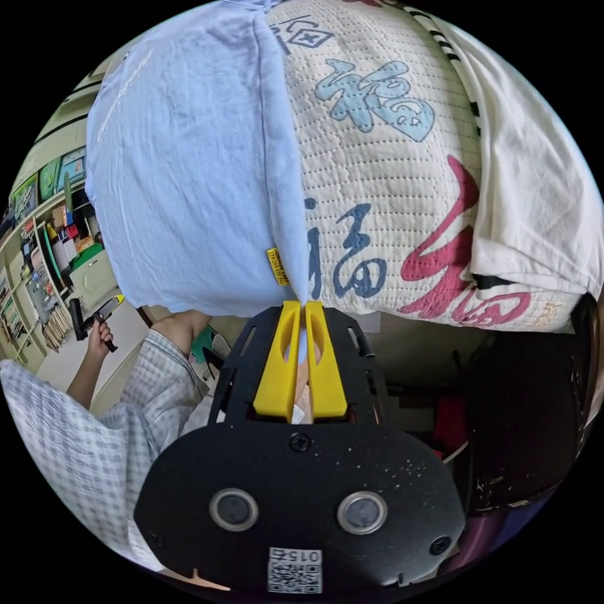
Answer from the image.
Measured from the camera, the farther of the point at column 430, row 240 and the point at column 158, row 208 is the point at column 158, row 208.
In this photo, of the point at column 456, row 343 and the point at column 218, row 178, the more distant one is the point at column 456, row 343.
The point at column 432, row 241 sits 0.122m from the camera.
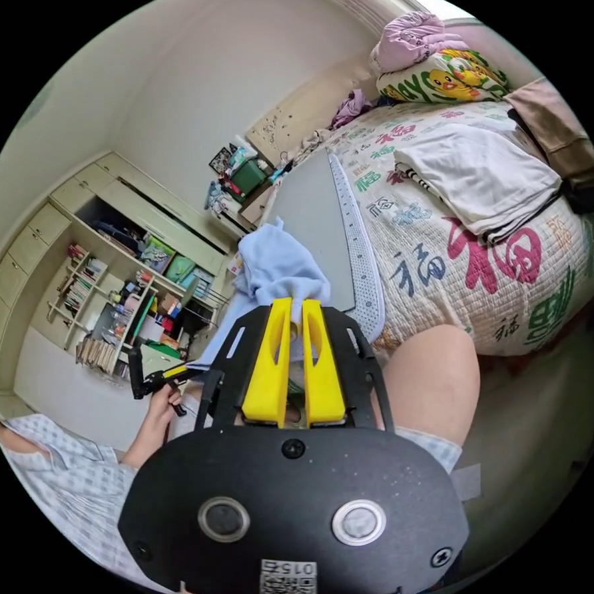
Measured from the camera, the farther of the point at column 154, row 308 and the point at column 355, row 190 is the point at column 154, row 308.
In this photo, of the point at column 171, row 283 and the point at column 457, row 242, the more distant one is the point at column 171, row 283.
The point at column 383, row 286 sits 0.332m from the camera.
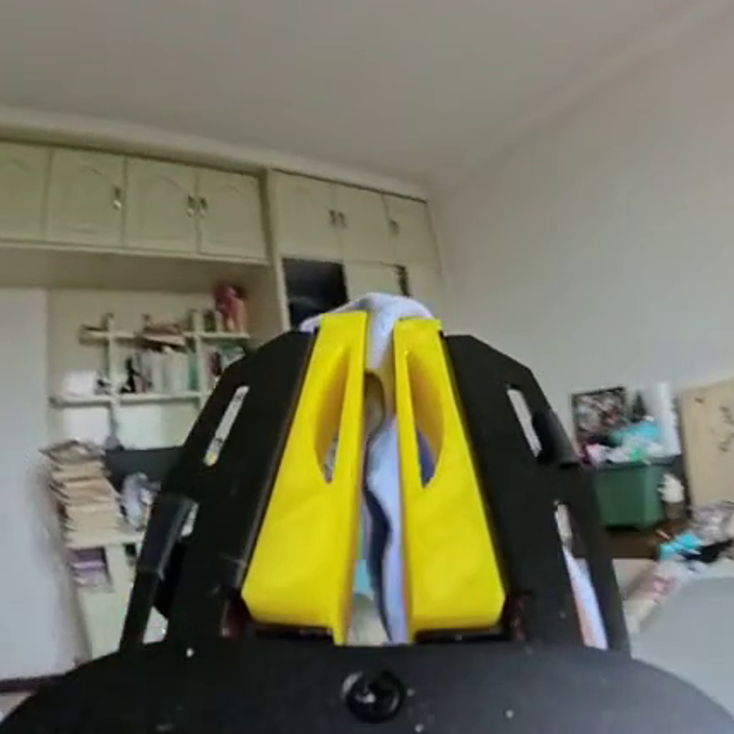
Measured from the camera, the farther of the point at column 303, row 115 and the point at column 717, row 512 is the point at column 303, row 115.
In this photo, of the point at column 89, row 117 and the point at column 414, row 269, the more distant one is the point at column 414, row 269.
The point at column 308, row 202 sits 2.939m from the camera.
